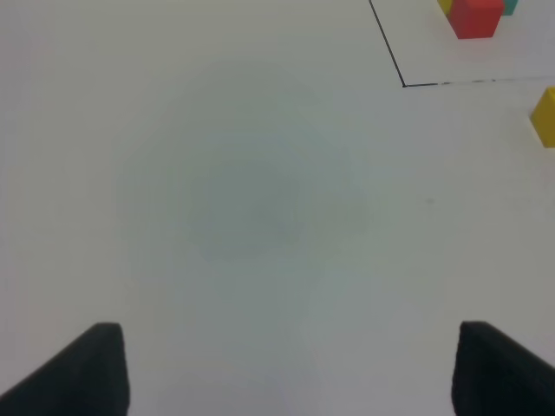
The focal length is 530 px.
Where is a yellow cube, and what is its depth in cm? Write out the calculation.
Position in the image: (545, 115)
Edge pixels: (542, 94), (542, 144)
Apparent span = 144 - 94 = 50 px
True span: about 4.6 cm
Depth = focal length * true span / apparent span = 530 * 4.6 / 50 = 48.8 cm
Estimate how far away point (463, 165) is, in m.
0.471
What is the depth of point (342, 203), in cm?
44.3
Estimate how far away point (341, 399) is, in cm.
34.5
